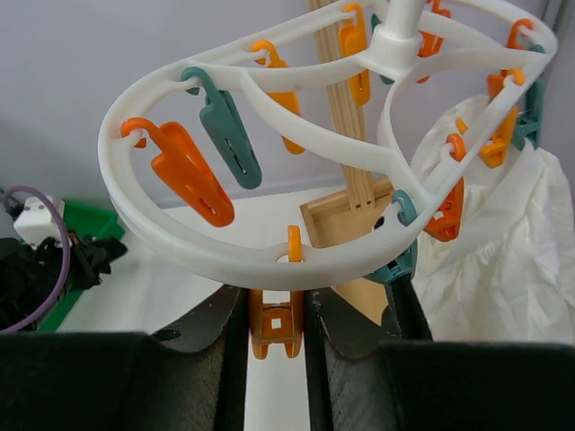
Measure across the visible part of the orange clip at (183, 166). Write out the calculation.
Actual size ~ 2.0 cm
Opposite edges: (165, 183), (199, 153)
Apparent size = sqrt((199 - 165)**2 + (183 - 153)**2) = 45 px
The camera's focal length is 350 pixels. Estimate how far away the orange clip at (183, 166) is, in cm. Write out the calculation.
Distance from the camera = focal length * actual size / apparent size = 350 * 2.0 / 45 = 15.6 cm
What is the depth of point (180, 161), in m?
0.145
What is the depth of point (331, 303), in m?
0.098
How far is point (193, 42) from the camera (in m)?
0.557
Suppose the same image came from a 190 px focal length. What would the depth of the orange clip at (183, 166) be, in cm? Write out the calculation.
Distance from the camera = focal length * actual size / apparent size = 190 * 2.0 / 45 = 8.4 cm
